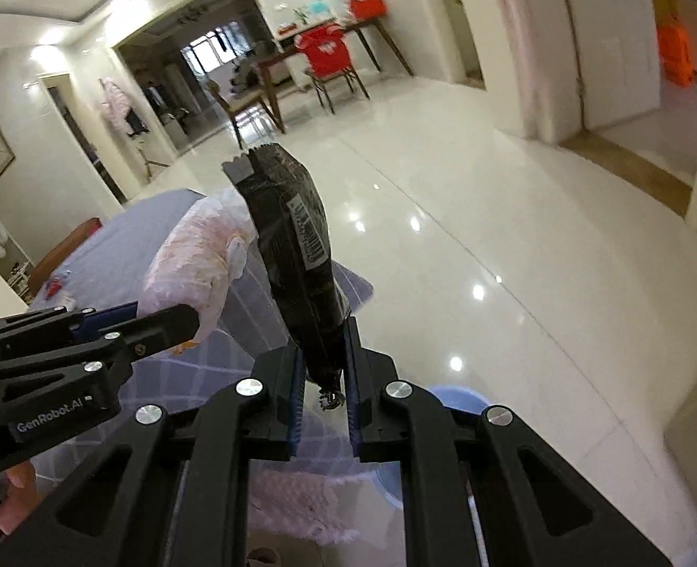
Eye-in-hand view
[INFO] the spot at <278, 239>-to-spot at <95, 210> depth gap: 8 feet
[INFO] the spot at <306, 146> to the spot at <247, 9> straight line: 11 feet
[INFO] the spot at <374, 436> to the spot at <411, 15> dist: 10 feet
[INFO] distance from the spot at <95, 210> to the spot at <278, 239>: 12 feet
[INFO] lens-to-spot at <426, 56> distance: 7 feet
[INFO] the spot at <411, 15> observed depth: 6 feet
